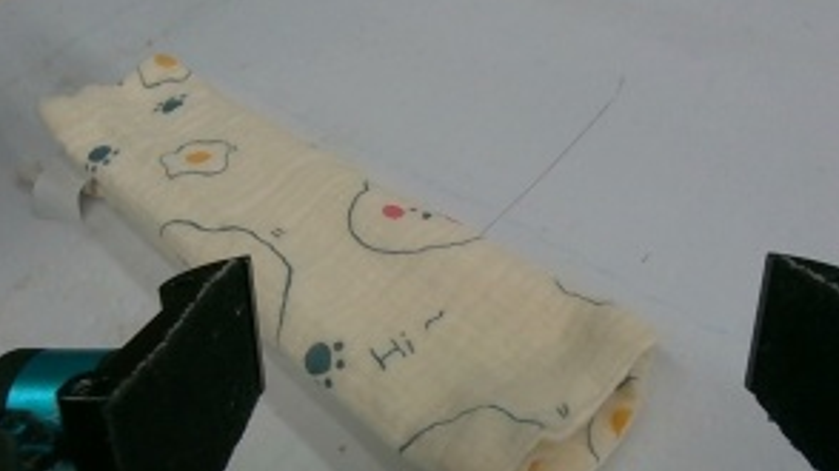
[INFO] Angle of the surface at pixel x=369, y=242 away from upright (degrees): 86 deg
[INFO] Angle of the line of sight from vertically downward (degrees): 43 deg
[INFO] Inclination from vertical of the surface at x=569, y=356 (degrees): 66 deg
